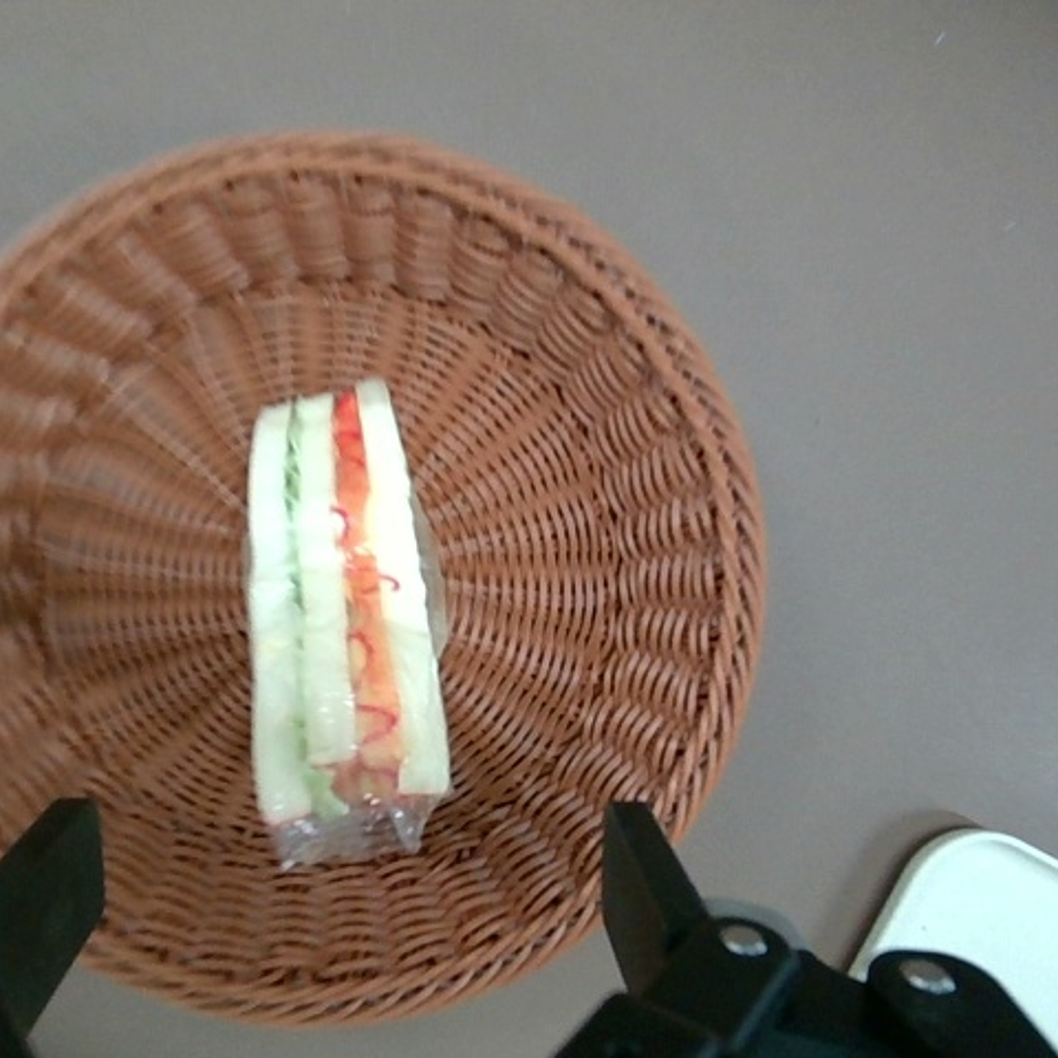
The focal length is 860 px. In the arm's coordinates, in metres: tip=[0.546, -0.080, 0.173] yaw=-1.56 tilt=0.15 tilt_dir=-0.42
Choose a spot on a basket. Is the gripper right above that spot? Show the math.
Basket: pixel (56, 649)
Going straight down, the gripper lands at: (360, 746)
Gap right in the image: about -0.112 m
Gap up in the image: about 0.009 m
Image right, in the arm's axes = (cos(yaw), sin(yaw)) = (cos(-1.56), sin(-1.56)) = (0.011, -1.000)
Image up, in the arm's axes = (-sin(yaw), cos(yaw)) = (1.000, 0.011)
Move = gap right * image right + gap up * image up = -0.112 * (0.011, -1.000) + 0.009 * (1.000, 0.011) = (0.008, 0.112) m
Target = tip + move = (0.546, -0.080) + (0.008, 0.112) = (0.554, 0.032) m
Length of the move = sqrt(0.008^2 + 0.112^2) = 0.112 m
Lined up (within 0.02 m)? 0.112 >= 0.02, so no
